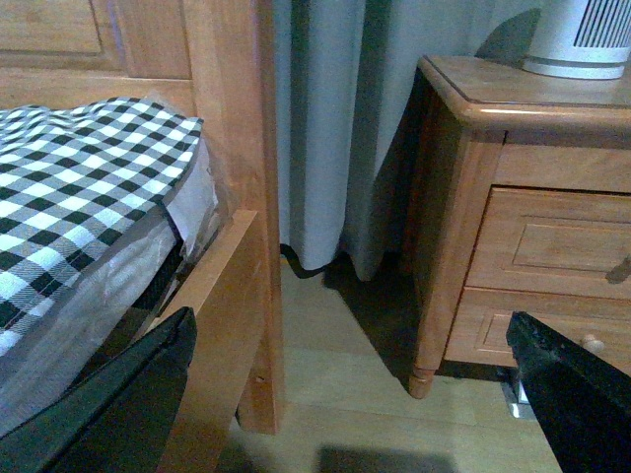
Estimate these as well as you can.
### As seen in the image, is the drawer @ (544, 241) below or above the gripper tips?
above

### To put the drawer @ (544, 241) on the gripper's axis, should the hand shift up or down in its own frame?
down

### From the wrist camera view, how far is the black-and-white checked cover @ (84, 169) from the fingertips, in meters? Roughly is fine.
0.23

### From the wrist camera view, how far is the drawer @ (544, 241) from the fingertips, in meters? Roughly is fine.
0.45

